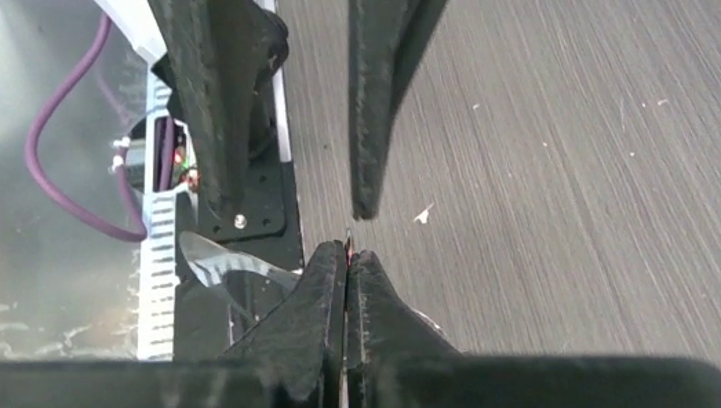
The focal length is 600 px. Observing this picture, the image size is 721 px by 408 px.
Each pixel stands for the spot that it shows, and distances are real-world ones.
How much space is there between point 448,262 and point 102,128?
332 millimetres

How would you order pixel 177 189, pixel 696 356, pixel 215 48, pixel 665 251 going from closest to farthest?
pixel 215 48 < pixel 696 356 < pixel 665 251 < pixel 177 189

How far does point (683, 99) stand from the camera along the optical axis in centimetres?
53.0

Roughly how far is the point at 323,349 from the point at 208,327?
1.255ft

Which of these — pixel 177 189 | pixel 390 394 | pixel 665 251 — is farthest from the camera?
pixel 177 189

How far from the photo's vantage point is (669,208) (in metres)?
0.480

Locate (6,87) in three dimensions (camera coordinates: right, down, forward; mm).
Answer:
(-339, -112, 564)

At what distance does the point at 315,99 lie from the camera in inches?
21.47

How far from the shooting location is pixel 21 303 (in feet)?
1.507

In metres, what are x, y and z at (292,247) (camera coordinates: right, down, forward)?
(-0.054, 0.034, 0.475)

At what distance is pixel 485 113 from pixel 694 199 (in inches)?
7.23

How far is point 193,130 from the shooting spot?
133mm

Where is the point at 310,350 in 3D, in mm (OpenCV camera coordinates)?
(-7, 20, 83)

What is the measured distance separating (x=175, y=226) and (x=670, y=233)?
394mm

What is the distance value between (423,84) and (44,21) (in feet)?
1.297

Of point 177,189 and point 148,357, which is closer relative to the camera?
point 148,357

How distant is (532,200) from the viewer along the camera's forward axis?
1.602 feet

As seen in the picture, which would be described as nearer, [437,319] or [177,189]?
[437,319]

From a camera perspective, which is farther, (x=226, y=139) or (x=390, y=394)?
(x=226, y=139)

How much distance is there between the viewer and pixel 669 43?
562 mm

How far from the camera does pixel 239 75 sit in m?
0.146

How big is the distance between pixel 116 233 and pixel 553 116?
0.382 m

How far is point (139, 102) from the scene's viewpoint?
550mm
